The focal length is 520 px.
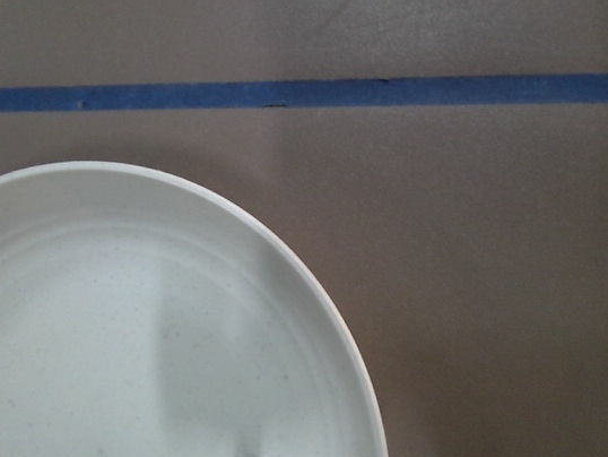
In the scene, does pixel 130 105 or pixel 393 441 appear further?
pixel 130 105

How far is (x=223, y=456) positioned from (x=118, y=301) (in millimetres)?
67

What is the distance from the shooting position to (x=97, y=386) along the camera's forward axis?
188 mm

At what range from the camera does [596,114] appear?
176 mm

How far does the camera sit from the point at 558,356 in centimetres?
17.1

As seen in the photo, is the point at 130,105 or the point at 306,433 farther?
the point at 130,105

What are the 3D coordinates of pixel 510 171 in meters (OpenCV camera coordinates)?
(0.070, -0.019, 0.178)

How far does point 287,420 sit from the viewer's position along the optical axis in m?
0.174

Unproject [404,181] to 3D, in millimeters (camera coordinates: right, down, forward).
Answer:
(35, -16, 183)

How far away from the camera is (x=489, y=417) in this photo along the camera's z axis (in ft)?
0.565

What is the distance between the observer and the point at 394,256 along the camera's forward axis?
0.182 meters

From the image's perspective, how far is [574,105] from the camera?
0.582 feet

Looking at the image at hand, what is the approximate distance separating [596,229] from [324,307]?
0.095 m

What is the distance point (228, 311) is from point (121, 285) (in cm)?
4.2

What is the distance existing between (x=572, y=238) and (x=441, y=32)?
84mm

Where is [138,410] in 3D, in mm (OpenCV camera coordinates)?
(-59, 65, 185)

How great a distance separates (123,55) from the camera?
203 mm

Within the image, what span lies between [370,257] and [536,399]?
0.234ft

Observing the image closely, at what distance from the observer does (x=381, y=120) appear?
7.35 inches

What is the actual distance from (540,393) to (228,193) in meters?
0.127
